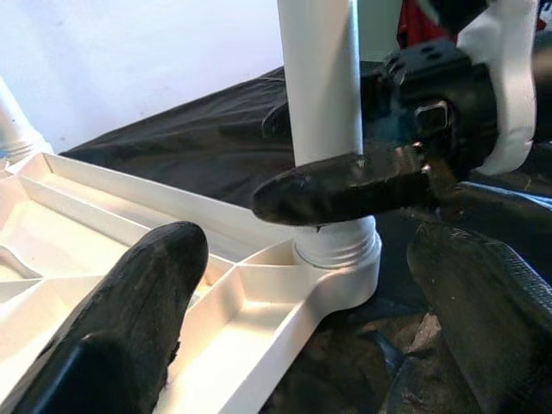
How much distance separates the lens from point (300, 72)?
15.4cm

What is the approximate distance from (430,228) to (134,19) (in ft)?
2.21

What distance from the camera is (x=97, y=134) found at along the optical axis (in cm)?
60.3

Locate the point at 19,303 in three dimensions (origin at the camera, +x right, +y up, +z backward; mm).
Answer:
(-157, -59, -212)

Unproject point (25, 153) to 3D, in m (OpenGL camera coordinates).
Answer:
(-0.312, 0.064, -0.431)

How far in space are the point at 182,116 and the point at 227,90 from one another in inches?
6.39

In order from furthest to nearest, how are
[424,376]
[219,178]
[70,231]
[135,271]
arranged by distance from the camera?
[219,178] → [70,231] → [424,376] → [135,271]

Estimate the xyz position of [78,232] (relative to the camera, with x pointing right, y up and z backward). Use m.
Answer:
(-0.171, -0.023, -0.299)

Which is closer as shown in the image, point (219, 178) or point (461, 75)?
point (461, 75)

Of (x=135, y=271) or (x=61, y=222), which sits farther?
(x=61, y=222)

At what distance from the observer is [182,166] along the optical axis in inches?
16.85

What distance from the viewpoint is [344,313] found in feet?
0.66

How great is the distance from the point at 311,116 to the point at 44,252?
0.25 meters

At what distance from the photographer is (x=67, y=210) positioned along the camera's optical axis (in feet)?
1.05

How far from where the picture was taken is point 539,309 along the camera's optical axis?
5.9cm

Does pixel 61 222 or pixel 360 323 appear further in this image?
pixel 61 222

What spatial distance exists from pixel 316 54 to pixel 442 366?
0.15 metres

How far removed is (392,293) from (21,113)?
0.55 meters

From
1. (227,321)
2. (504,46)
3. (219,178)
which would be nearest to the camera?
(504,46)

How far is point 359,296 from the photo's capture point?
20.1 cm

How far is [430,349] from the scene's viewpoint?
0.17 m

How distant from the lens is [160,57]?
0.66m

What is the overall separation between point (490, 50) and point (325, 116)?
2.69 inches
